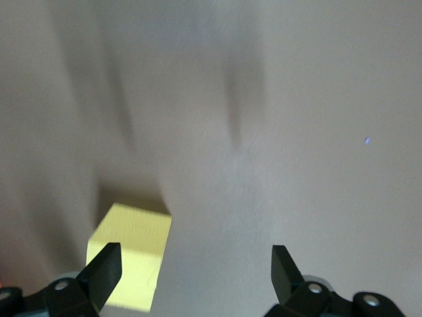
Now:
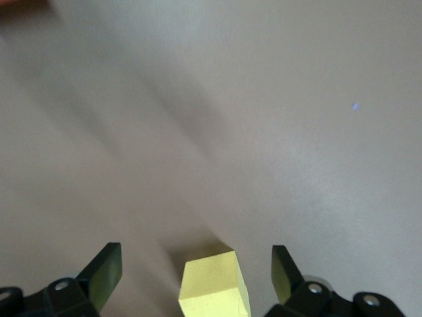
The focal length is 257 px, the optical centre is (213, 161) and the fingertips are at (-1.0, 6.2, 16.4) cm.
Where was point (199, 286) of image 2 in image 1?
[118, 237]
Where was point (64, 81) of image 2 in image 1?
out of view
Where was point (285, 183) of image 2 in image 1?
[261, 178]
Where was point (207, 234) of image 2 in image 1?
[152, 186]
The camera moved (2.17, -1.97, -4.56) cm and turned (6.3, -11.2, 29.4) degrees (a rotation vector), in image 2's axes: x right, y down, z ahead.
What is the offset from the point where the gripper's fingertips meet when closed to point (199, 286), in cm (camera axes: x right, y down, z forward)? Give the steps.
Match in image 1: (118, 237)
Lens distortion: small
Corrected for the turn = (118, 237) rotated by (-6.3, 11.2, -29.4) degrees = (223, 290)
Disparity in x = 223 - 199 = 24 px
Pixels from centre = 223 - 213 = 10 px
Depth = (focal length * move right - pixels from centre * move ahead) / disparity = (257 * 2.17 - 10 * (-4.56)) / 24 = (557.69 - (-45.6)) / 24 = 603.29 / 24 = 25.1 cm
Right of the camera ≈ -1.3 cm
Down from the camera ≈ 12.4 cm
Offset = (right, down, depth) - fingertips = (-1.3, 12.4, 25.1) - (-1.0, 6.2, 16.4) = (-0.3, 6.2, 8.7) cm
Would closing now pinch that exact spot? no
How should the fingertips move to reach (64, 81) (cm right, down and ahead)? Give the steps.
Match in image 1: out of view, so can't triangulate
Depth by eye ≈ 25.6 cm
Right of the camera ≈ -15.0 cm
Down from the camera ≈ -8.0 cm
Offset = (right, down, depth) - fingertips = (-15.0, -8.0, 25.6) - (-1.0, 6.2, 16.4) = (-14.0, -14.2, 9.2) cm
Would closing now pinch that exact spot? no
